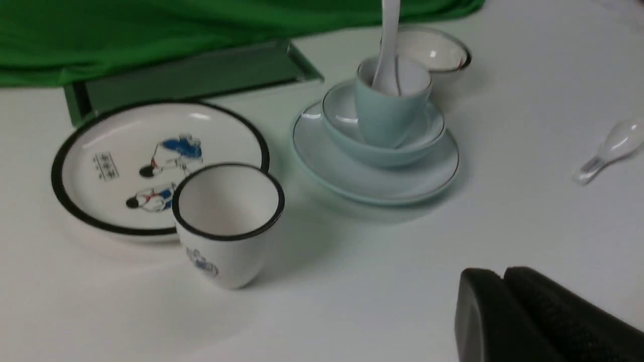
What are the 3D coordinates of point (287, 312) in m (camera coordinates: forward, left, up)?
(0.344, 0.027, -0.095)

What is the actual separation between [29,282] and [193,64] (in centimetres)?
33.4

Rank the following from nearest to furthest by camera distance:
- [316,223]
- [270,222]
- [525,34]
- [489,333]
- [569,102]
[489,333] → [270,222] → [316,223] → [569,102] → [525,34]

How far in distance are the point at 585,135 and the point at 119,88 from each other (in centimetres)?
56.3

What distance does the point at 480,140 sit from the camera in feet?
1.758

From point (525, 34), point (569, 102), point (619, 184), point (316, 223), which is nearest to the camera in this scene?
point (316, 223)

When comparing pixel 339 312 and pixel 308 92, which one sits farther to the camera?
pixel 308 92

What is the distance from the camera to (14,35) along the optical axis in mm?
506

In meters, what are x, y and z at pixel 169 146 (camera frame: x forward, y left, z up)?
(0.456, 0.154, 0.040)

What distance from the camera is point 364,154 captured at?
432 millimetres

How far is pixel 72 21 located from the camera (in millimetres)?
524

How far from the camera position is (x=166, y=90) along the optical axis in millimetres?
530

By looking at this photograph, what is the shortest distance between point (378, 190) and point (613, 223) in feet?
0.788

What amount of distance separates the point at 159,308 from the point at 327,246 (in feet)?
0.468

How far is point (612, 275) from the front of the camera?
16.10 inches

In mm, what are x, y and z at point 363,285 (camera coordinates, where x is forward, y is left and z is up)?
(370, -33, -81)

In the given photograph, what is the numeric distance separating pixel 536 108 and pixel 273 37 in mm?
371

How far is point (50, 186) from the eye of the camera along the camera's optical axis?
412 mm

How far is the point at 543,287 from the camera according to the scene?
4.04 inches

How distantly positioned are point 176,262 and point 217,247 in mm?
90

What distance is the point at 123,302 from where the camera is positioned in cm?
33.6

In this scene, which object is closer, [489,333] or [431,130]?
[489,333]

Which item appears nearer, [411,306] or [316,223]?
[411,306]
